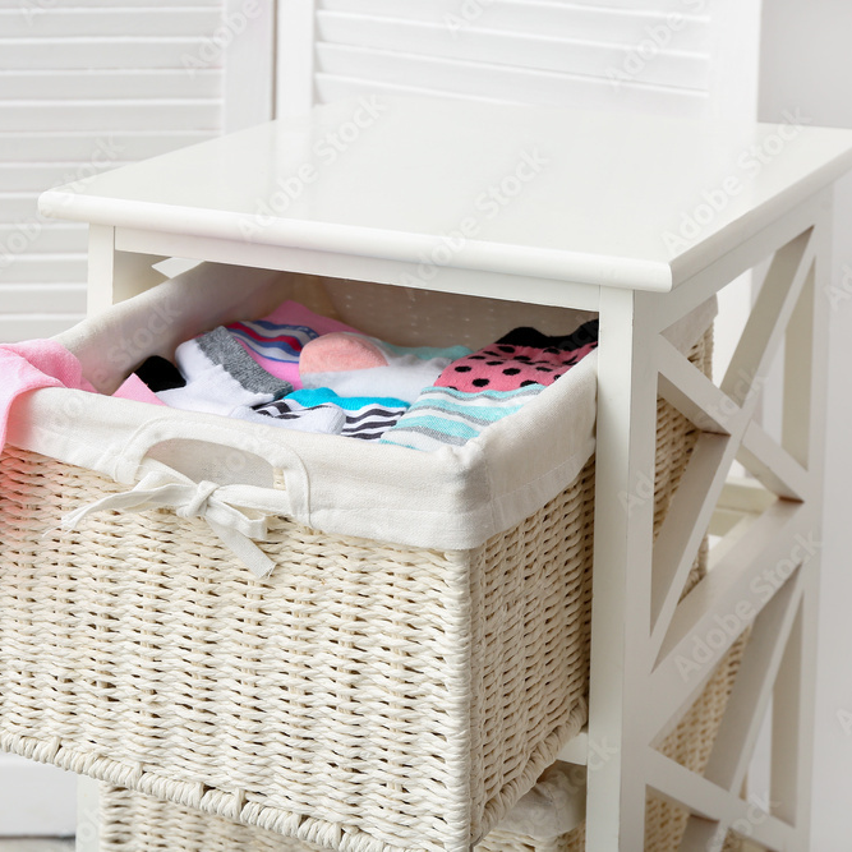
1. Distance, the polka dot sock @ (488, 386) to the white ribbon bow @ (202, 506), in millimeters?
232 mm.
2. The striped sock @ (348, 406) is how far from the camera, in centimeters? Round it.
127 cm.
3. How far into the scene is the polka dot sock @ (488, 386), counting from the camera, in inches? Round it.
49 in.
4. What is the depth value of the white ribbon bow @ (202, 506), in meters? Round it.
1.08 m.
